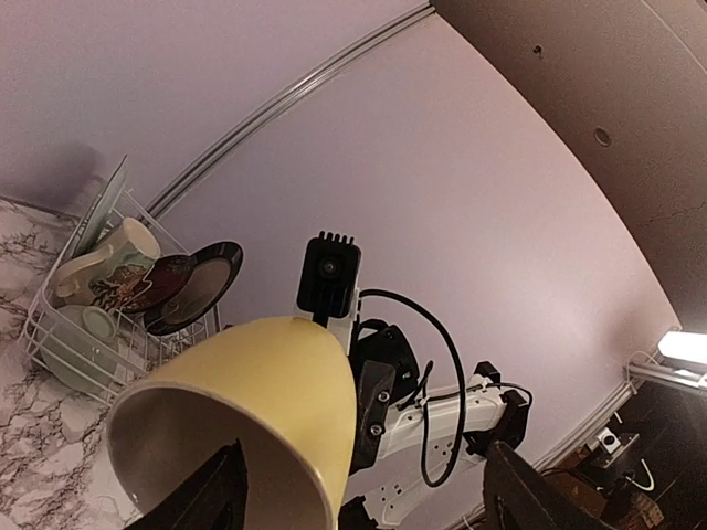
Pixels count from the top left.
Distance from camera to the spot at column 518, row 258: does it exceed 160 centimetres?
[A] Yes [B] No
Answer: B
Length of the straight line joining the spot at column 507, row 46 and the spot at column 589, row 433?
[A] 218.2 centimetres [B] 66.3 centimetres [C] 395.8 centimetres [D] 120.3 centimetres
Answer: A
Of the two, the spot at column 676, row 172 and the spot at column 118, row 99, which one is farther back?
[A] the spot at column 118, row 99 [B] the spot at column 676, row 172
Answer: B
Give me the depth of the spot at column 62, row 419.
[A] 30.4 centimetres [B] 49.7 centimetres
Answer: A
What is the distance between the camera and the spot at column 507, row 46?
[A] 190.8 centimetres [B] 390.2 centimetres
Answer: A
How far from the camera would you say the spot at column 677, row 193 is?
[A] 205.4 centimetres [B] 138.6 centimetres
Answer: B
